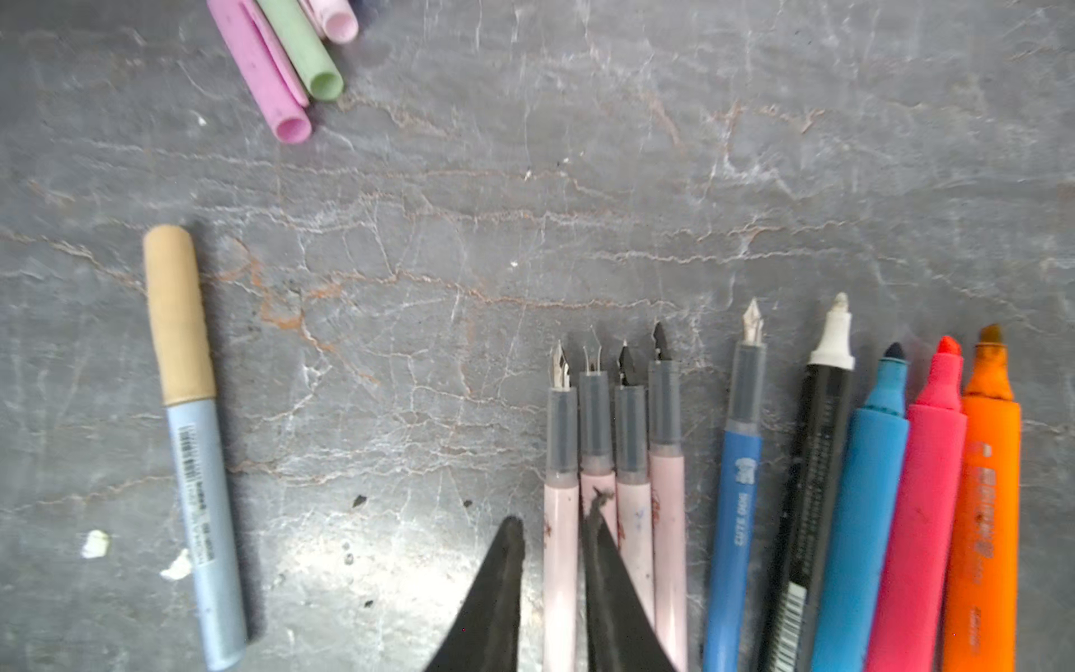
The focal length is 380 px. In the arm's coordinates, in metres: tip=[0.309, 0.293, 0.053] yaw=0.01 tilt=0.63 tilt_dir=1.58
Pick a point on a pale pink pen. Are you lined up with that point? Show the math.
Pale pink pen: at (561, 499)
Going straight down, the gripper lands at: (548, 506)
Gap right in the picture ≈ 0.004 m
Gap up in the picture ≈ 0.003 m
Picture right, in the arm's axes = (cos(yaw), sin(yaw)) = (cos(0.01), sin(0.01)) = (1.000, 0.010)
Picture up, in the arm's axes = (-sin(yaw), cos(yaw)) = (-0.010, 1.000)
Move = gap right × picture right + gap up × picture up = 0.004 × (1.000, 0.010) + 0.003 × (-0.010, 1.000) = (0.004, 0.003) m
Goal = tip + move = (0.309, 0.293) + (0.004, 0.003) = (0.313, 0.296) m
Length of the move = √(0.004² + 0.003²) = 0.005 m
Lined up (within 0.02 m)? 0.005 < 0.02, so yes
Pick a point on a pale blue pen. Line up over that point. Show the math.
Pale blue pen: at (194, 466)
Going straight down, the gripper lands at: (548, 506)
Gap right in the picture ≈ -0.117 m
Gap up in the picture ≈ 0.012 m
Picture right, in the arm's axes = (cos(yaw), sin(yaw)) = (cos(0.01), sin(0.01)) = (1.000, 0.010)
Picture up, in the arm's axes = (-sin(yaw), cos(yaw)) = (-0.010, 1.000)
Move = gap right × picture right + gap up × picture up = -0.117 × (1.000, 0.010) + 0.012 × (-0.010, 1.000) = (-0.117, 0.011) m
Goal = tip + move = (0.309, 0.293) + (-0.117, 0.011) = (0.192, 0.304) m
Length of the move = √((-0.117)² + 0.011²) = 0.118 m
Lined up before the move (within 0.02 m)? 0.118 ≥ 0.02, so no
